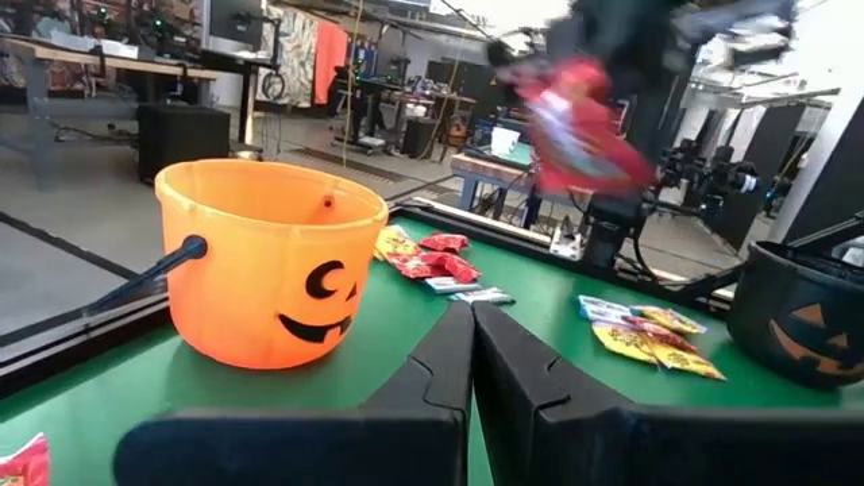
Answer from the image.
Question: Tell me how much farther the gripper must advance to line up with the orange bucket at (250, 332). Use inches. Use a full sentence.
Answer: To be level with the orange bucket at (250, 332), the gripper must still advance 6.8 inches.

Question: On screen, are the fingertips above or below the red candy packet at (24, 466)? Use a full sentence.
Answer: The fingertips appear above the red candy packet at (24, 466) in the frame.

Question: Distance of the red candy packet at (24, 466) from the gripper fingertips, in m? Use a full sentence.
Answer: The separation between the fingertips and the red candy packet at (24, 466) measures 0.244 meters.

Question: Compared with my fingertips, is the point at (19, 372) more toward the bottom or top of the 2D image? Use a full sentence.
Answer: The point at (19, 372) is closer to the bottom edge than the fingertips.

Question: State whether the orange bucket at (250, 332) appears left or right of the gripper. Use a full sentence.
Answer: Horizontally, the orange bucket at (250, 332) is offset from the gripper to the left.

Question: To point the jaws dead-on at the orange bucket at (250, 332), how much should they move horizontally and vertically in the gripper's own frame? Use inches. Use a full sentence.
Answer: In gripper coordinates, pointing the fingers straight at the orange bucket at (250, 332) calls for a shift of 5.6 inches left and 4.2 inches down.

